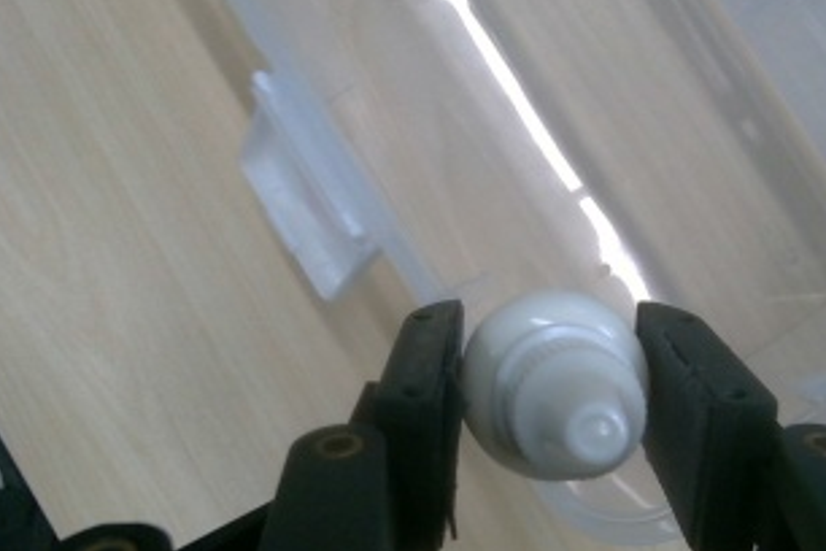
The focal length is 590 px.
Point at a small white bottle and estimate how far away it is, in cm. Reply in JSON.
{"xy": [554, 374], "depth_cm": 8.0}
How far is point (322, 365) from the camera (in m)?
0.279
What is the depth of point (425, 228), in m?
0.282
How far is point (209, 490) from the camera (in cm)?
27.7
